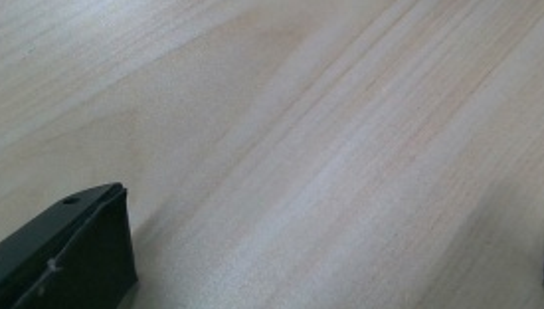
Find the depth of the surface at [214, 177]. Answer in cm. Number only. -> 13.8
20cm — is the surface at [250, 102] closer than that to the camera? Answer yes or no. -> yes
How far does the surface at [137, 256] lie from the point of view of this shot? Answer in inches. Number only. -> 5.0
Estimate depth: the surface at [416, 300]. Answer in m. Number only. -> 0.117
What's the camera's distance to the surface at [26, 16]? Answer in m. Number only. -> 0.174
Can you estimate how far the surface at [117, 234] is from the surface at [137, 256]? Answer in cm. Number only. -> 3.9
